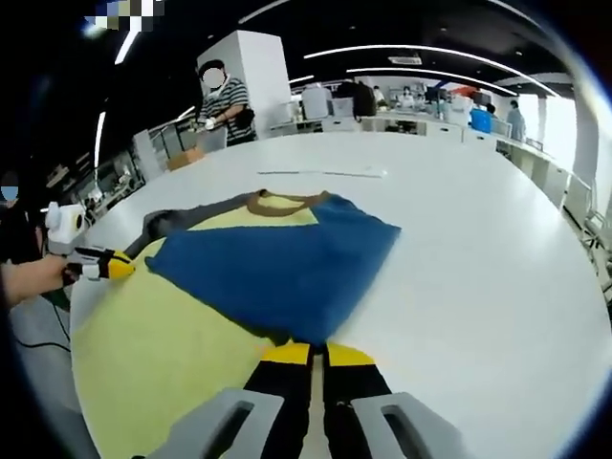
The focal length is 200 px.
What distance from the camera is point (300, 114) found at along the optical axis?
2286mm

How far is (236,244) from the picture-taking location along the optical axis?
22.0 cm

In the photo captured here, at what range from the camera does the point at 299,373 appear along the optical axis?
73 millimetres

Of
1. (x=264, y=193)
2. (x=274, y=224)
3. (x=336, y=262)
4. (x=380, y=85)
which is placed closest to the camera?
(x=336, y=262)

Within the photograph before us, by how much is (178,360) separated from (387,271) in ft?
0.640

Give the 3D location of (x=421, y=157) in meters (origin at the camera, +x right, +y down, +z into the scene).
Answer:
(0.270, -0.228, 0.424)

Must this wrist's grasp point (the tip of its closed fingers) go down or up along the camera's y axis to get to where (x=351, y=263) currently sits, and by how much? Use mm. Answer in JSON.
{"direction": "up", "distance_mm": 42}

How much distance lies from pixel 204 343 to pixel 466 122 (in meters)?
2.391

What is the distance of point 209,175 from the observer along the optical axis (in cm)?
58.7

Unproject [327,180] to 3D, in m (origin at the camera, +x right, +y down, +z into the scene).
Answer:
(0.024, -0.122, 0.353)

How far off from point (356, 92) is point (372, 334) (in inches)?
92.28

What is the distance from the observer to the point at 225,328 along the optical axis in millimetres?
143

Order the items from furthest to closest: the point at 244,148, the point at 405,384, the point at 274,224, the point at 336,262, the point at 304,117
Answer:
the point at 304,117 > the point at 244,148 > the point at 274,224 > the point at 336,262 > the point at 405,384

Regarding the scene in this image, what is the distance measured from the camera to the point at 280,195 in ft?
1.039

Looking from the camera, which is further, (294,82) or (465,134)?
(294,82)

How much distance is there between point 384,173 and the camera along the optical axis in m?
0.350

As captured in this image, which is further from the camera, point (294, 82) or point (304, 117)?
point (294, 82)

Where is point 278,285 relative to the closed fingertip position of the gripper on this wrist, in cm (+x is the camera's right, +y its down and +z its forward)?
(-4.1, -2.4, 3.8)

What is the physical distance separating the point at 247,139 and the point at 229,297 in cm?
150.1

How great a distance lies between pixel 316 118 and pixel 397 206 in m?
2.354

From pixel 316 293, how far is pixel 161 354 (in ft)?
0.495

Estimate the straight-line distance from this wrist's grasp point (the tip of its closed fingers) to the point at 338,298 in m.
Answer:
0.025

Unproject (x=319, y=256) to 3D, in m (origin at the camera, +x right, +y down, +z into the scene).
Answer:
(0.005, 0.008, 0.185)

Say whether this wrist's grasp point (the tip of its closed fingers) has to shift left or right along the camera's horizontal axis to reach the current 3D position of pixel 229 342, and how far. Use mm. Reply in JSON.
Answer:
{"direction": "left", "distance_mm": 75}

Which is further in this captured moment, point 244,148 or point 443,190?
point 244,148

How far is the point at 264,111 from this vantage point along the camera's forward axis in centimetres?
233.4

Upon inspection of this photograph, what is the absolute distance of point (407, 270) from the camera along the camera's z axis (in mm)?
166
